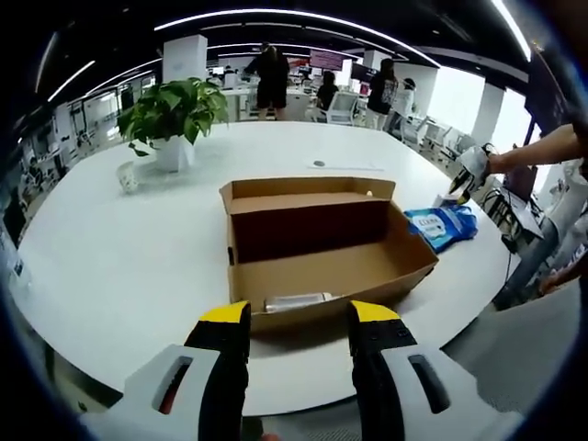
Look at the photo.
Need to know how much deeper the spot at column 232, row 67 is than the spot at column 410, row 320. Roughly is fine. 431 cm
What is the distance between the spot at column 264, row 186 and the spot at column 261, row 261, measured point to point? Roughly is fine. 18 cm
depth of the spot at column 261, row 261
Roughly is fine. 32 cm
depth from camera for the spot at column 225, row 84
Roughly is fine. 417 cm
